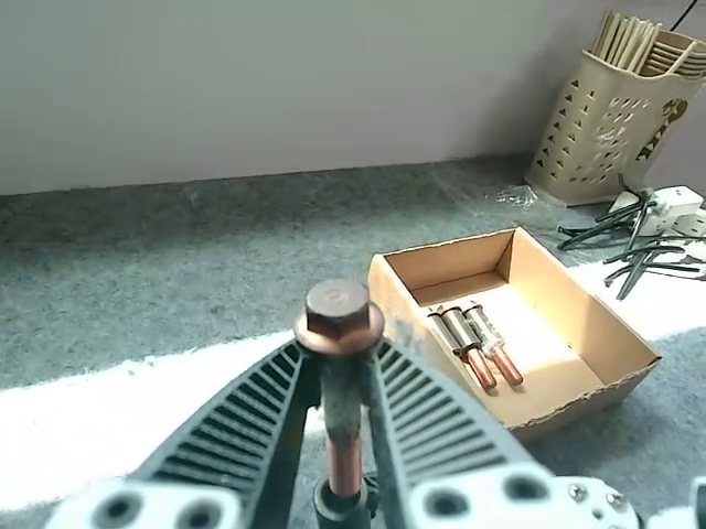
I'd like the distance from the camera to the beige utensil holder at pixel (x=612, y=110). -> 49.5 cm.
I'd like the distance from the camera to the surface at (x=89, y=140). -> 42.2 cm.
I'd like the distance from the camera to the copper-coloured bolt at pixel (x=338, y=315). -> 11.0 cm.
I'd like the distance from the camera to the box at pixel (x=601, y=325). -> 37.6 cm.
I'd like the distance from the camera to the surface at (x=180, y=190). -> 46.9 cm.
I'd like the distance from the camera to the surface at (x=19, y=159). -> 40.8 cm.
